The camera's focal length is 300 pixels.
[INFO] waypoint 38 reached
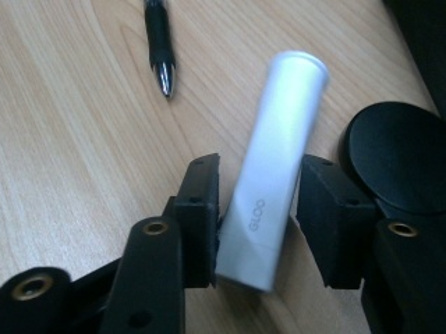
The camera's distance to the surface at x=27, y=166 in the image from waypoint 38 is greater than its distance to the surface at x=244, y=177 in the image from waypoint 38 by 2.6 centimeters.
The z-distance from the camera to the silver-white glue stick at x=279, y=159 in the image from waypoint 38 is 9.5 centimeters.
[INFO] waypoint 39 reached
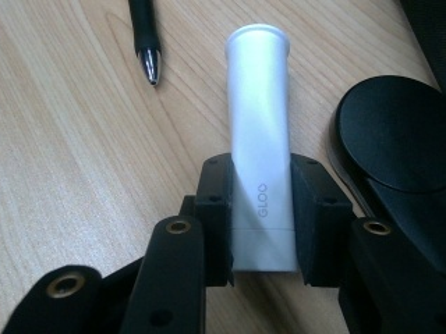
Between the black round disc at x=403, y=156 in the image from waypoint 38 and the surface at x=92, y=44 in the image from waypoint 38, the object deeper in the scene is the surface at x=92, y=44 in the image from waypoint 38.
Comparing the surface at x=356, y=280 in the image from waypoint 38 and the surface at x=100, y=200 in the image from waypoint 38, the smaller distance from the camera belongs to the surface at x=356, y=280 in the image from waypoint 38.
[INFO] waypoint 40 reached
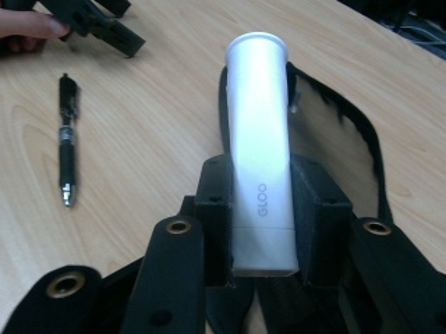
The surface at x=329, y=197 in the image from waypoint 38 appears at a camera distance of 7.5 centimeters.
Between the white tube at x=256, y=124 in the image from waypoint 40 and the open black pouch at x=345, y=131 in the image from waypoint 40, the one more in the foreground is the white tube.
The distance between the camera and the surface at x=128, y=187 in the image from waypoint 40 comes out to 23.2 centimeters.
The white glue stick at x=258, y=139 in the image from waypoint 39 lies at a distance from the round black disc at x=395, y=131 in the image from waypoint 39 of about 5.2 centimeters.
